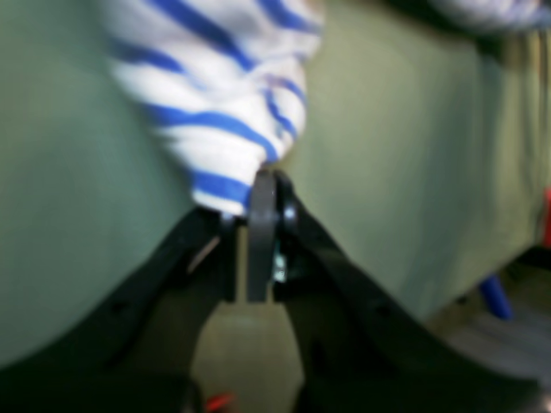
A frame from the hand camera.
[request] Tell me the distance between the surface at <87, 88> and the surface at <105, 48>.
[reply] 1.4 centimeters
[request] Which object has the greater depth, the surface at <103, 178> or the surface at <249, 342>?
A. the surface at <249, 342>
B. the surface at <103, 178>
[reply] A
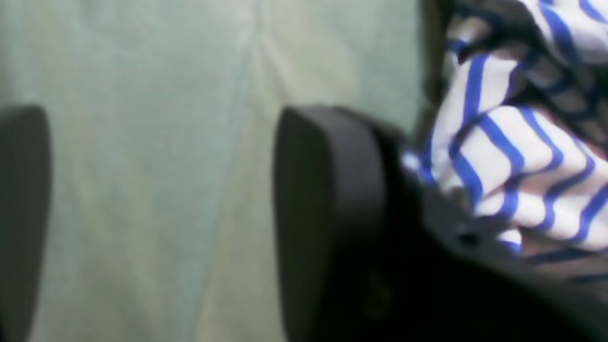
[request] Tell me the distance between the surface at <82, 30> and the surface at <59, 132>.
A. 4.1 centimeters
B. 6.5 centimeters
C. 2.6 centimeters
[reply] A
